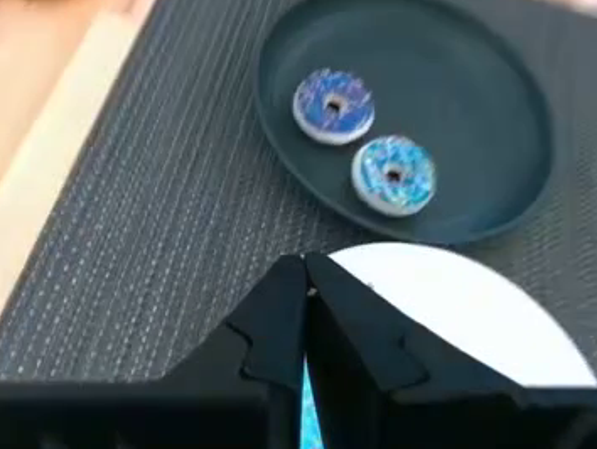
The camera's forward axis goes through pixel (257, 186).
Query: Relative to the camera, what is the 3D location of the small blue-iced donut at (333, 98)? Give three values in inches along the axes x forward, y left, z up.
Result: 13.2, -1.8, 2.1
